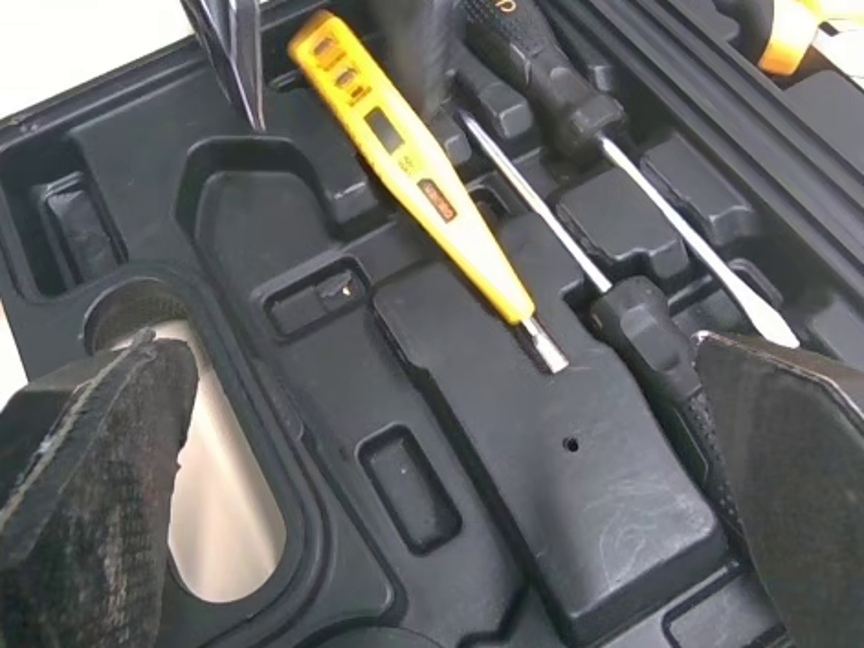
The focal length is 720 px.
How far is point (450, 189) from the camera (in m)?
0.188
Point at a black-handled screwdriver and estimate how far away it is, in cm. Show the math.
Position in the image: (631, 311)
Edge pixels: (593, 326), (654, 285)
Span in pixels = √((654 − 593)² + (326 − 285)²) = 73 px
Real span ≈ 1.7 cm
Depth = focal length × real span ÷ span in pixels = 720 × 1.7 ÷ 73 = 16.8 cm
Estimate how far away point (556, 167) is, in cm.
20.5
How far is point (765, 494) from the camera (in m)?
0.082
